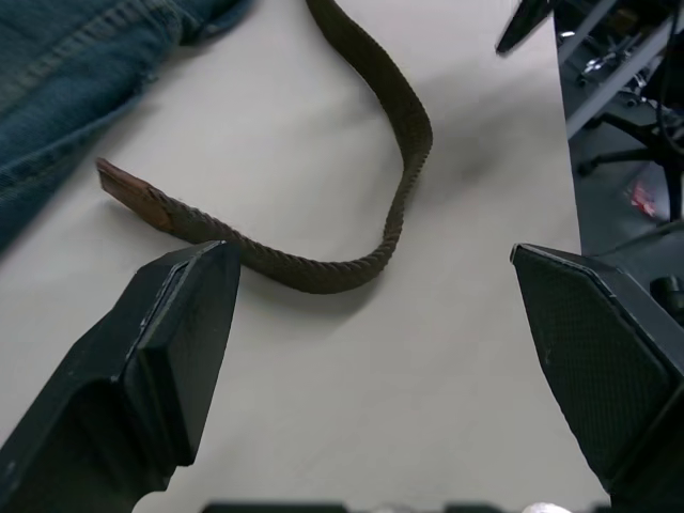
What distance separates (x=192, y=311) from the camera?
0.068 meters

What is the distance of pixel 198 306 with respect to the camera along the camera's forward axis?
70 millimetres

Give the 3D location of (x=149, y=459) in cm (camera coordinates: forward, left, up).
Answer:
(6.2, 2.9, -3.0)

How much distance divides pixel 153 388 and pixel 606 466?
72 millimetres

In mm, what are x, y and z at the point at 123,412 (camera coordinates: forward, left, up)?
(56, 29, -21)

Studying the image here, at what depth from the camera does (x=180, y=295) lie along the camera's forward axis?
0.066 meters

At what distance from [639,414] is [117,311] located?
0.079 meters

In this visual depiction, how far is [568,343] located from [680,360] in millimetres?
22

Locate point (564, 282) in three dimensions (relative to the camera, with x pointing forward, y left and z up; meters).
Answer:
(0.078, -0.042, -0.005)

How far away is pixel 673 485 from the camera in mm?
57

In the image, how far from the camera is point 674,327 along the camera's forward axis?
62 mm

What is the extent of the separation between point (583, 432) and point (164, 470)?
0.071 m

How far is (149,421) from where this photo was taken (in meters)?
0.059

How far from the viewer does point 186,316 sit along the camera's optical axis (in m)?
0.065

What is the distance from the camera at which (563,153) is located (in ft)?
1.251

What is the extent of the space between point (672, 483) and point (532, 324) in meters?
0.039

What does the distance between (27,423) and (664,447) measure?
0.084 metres

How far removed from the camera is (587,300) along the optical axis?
0.071 meters
